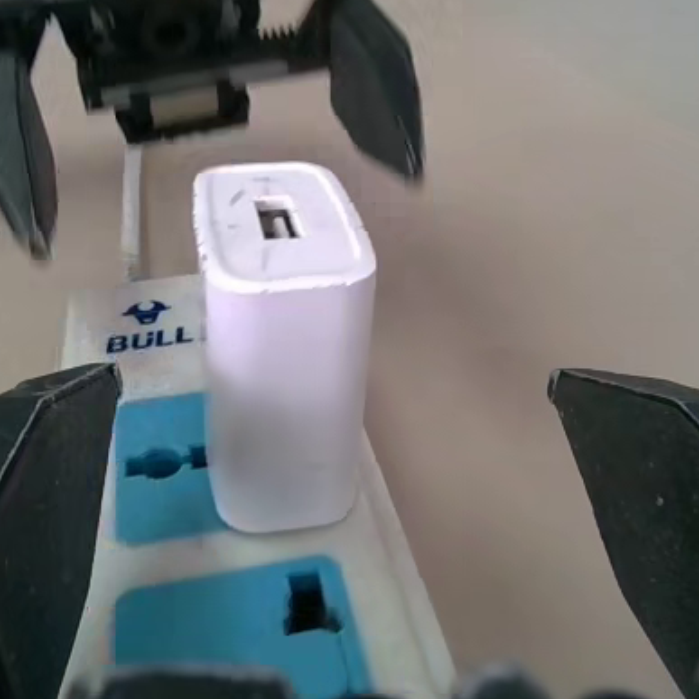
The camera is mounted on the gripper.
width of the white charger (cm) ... 2.3
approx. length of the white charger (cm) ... 6.1
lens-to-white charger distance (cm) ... 10.1
